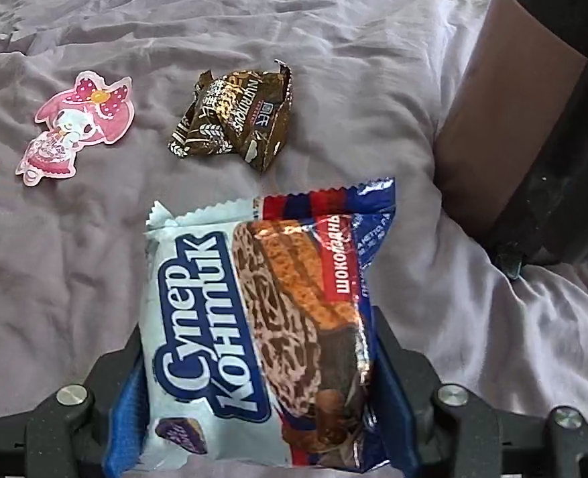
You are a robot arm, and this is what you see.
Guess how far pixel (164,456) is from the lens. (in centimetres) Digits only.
8.8
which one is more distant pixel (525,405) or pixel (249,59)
pixel (249,59)
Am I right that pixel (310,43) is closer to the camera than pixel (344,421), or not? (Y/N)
N
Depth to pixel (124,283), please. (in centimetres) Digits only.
22.8
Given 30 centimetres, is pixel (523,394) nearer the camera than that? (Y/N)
Y
